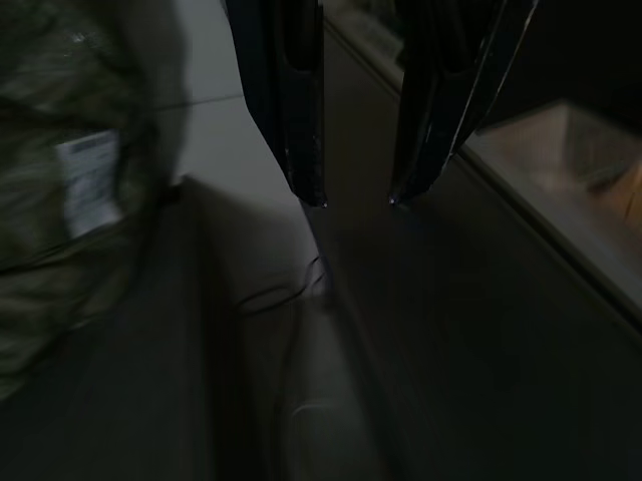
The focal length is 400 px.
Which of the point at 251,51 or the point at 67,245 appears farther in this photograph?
the point at 67,245

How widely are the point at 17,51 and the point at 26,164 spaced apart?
0.356ft

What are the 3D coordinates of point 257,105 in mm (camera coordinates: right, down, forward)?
(-12, -27, 75)

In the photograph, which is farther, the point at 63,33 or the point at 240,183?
the point at 240,183

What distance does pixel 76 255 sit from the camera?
18.20 inches

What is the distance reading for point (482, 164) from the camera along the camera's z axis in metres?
0.120

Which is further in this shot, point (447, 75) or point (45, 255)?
point (45, 255)

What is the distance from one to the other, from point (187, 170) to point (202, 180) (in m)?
0.035

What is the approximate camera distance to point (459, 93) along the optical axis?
2.80 inches

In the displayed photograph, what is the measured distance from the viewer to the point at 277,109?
0.242 ft

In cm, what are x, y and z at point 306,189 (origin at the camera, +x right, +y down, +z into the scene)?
(-0.4, -1.4, 9.7)

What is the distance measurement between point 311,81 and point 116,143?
45.7 centimetres

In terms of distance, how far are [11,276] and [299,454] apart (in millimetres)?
610

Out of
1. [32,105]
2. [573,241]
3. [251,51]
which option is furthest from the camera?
[32,105]

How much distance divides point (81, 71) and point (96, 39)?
1.60 inches

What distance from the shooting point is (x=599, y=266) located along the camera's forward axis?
0.095 meters

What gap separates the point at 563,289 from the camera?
0.098 meters

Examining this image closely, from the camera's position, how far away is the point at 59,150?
38.6 centimetres

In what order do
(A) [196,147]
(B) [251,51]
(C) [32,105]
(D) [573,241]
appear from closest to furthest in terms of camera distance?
1. (B) [251,51]
2. (D) [573,241]
3. (C) [32,105]
4. (A) [196,147]

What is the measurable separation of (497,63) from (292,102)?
0.036 meters

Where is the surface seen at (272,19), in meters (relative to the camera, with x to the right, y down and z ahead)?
(-0.008, -0.036, 0.062)

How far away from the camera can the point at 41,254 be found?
424 millimetres

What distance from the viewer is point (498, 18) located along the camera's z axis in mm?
63
